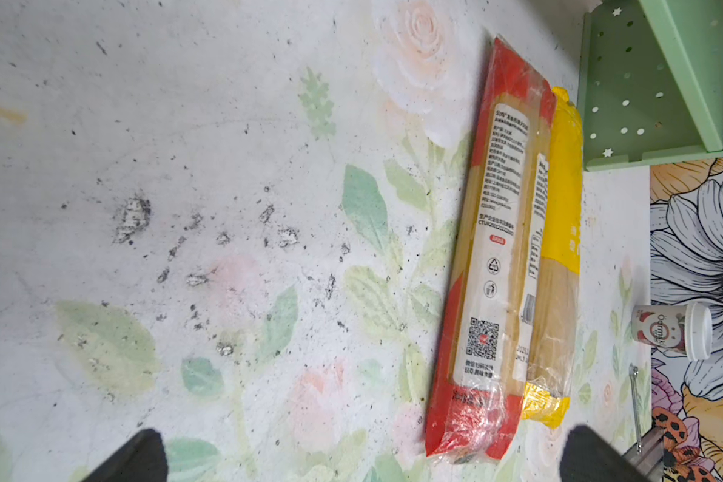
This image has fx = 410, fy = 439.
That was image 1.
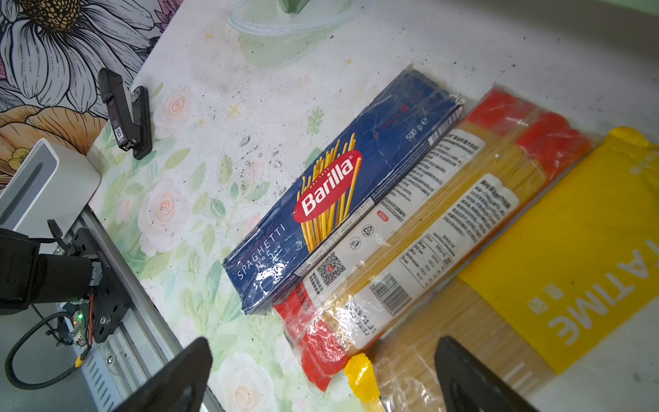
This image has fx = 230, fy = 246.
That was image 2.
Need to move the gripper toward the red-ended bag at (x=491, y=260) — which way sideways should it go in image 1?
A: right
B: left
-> A
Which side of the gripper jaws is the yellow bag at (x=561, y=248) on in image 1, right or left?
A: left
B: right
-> B
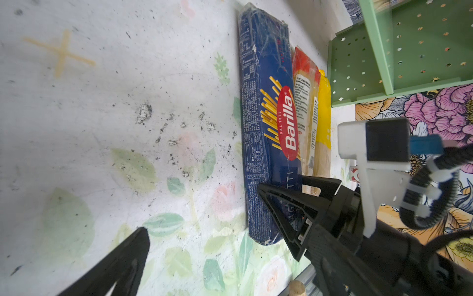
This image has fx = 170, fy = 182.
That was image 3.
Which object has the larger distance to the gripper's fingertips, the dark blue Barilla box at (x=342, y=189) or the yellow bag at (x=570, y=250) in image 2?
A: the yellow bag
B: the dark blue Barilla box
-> A
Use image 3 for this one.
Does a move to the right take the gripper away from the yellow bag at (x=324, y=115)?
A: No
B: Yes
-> A
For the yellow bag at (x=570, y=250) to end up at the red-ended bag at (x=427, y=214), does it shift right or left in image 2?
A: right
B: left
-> B
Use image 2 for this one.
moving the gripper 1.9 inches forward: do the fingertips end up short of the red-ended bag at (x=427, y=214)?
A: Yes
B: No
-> A
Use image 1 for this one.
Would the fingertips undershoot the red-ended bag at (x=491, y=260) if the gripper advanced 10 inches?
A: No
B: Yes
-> A
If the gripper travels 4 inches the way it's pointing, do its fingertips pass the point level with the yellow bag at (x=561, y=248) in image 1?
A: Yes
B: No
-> B
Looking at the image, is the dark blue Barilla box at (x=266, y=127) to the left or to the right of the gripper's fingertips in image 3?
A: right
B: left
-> A
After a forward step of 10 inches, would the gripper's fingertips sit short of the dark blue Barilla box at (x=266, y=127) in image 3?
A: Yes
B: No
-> B
